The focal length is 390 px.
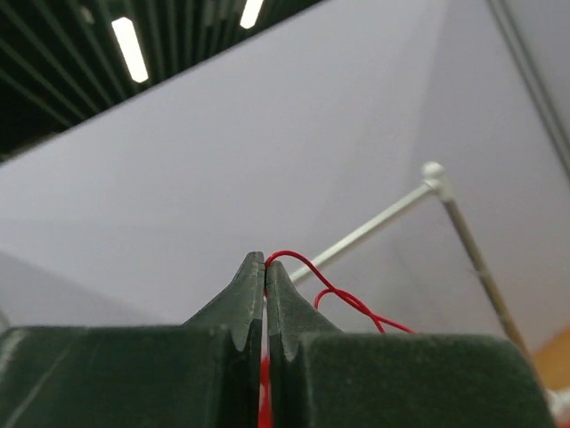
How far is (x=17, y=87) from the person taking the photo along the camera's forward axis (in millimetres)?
2566

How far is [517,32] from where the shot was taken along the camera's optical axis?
2.914 feet

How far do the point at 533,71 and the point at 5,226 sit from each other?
3.750 feet

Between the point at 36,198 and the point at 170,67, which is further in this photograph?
the point at 170,67

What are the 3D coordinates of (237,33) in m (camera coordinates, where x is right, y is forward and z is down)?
(-0.455, 3.626, -1.707)

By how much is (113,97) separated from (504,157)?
344.0cm

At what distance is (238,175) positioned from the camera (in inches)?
29.61

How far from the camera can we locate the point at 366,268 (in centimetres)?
82.1

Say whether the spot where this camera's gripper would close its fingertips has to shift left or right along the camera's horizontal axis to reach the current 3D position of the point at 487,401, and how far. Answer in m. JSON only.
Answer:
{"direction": "right", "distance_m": 0.024}

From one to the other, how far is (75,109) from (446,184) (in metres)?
3.526

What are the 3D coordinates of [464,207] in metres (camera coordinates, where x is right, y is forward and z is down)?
(0.403, 0.881, -0.015)

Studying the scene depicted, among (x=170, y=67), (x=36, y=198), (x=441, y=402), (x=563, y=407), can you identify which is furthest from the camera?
(x=170, y=67)

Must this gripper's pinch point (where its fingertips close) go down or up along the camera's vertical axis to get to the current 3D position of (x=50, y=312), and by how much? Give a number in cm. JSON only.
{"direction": "down", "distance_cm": 15.7}

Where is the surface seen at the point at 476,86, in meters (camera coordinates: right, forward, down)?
(0.432, 0.887, -0.287)

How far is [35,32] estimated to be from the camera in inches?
88.59

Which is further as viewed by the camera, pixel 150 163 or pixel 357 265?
pixel 357 265

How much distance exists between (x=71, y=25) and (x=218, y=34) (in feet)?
4.988

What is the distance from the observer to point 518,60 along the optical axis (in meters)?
0.906

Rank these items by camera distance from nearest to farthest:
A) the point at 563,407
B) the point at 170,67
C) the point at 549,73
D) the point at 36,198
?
1. the point at 36,198
2. the point at 563,407
3. the point at 549,73
4. the point at 170,67

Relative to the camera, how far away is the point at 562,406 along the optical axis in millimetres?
747

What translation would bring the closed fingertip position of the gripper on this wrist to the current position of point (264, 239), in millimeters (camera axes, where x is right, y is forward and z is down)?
(-35, 617, 31)

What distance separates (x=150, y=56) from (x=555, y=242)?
3.308m

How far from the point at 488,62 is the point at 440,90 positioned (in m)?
0.144

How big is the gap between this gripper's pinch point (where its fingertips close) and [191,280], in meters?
0.616

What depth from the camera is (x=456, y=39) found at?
0.874 meters

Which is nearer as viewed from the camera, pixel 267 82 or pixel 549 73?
pixel 267 82

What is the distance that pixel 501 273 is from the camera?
0.907 meters
